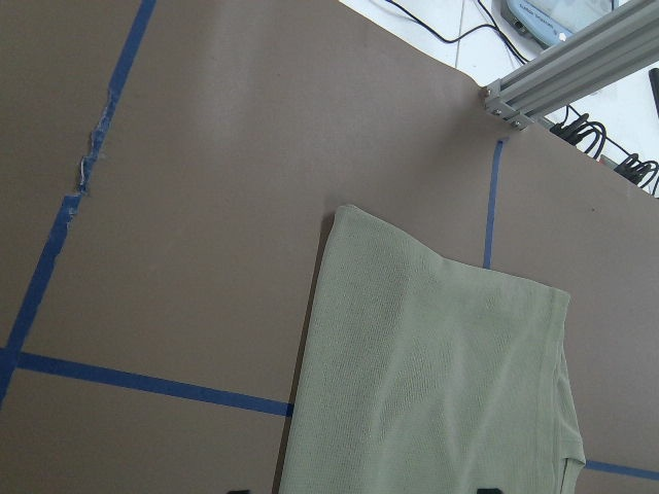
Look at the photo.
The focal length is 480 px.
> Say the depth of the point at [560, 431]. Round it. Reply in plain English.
Roughly 52 cm from the viewpoint.
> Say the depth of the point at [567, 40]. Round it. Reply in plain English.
Roughly 47 cm from the viewpoint.
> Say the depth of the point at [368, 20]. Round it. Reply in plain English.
Roughly 51 cm from the viewpoint.
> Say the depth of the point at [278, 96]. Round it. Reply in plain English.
Roughly 43 cm from the viewpoint.
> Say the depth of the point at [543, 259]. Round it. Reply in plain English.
Roughly 57 cm from the viewpoint.
